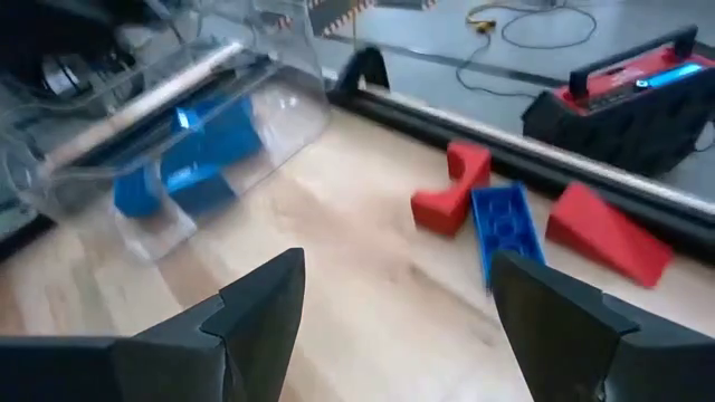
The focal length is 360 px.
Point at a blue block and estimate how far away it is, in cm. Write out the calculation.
Location: (503, 228)
Opposite edges: (479, 240), (535, 230)
Size in pixels = √((535 - 479)² + (240 - 230)²) = 57 px
Real size ≈ 3.2 cm
Distance = focal length × real size / size in pixels = 360 × 3.2 / 57 = 20.2 cm
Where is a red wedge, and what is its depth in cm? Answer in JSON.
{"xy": [609, 237], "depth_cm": 20.3}
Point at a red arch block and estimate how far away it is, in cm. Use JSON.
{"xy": [453, 190], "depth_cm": 23.3}
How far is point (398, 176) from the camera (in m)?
0.29
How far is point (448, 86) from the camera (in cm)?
181.9
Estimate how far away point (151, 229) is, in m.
0.32
